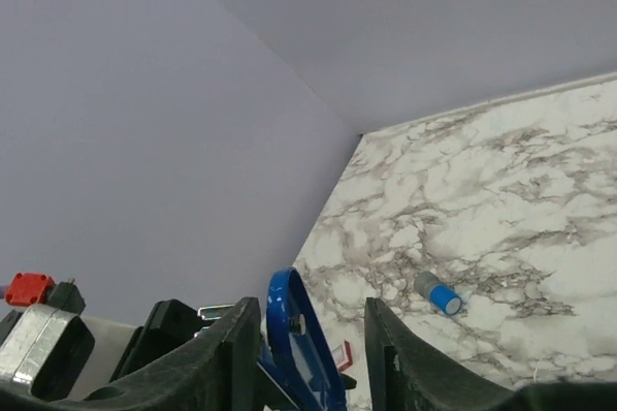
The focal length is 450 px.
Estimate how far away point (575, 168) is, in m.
0.54
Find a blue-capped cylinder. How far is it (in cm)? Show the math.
Position in the image: (429, 286)
Endpoints: (417, 277), (459, 308)
Span in the image = √((459 − 417)² + (308 − 277)²) = 52 px
True span ≈ 6.7 cm
Depth = focal length × true span / span in the image = 450 × 6.7 / 52 = 58.0 cm
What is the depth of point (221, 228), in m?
0.84
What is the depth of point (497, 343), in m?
0.49
